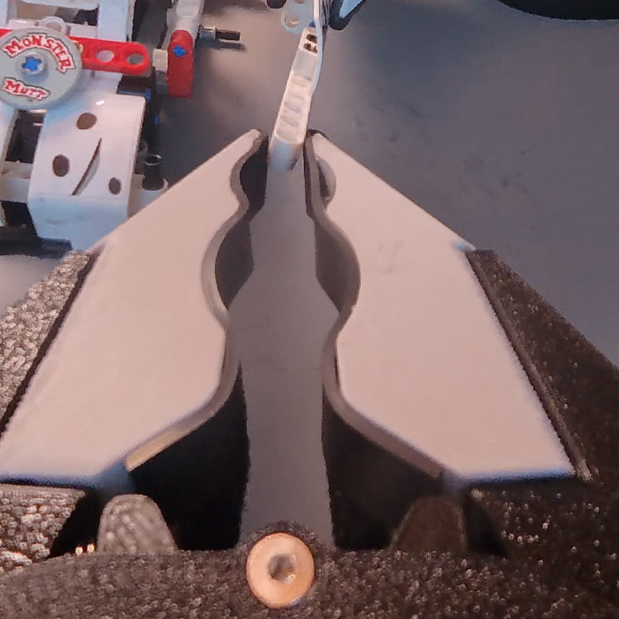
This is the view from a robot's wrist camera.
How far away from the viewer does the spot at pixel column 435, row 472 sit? 7.0 centimetres.
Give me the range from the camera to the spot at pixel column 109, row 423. 7.2 centimetres.
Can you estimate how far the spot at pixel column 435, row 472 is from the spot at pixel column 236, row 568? 2.4 centimetres.
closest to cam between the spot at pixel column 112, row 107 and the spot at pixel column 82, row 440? The spot at pixel column 82, row 440.
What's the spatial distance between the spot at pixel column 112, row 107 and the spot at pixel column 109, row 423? 10.3 centimetres.
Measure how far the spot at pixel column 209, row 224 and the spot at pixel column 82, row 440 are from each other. 4.4 centimetres.
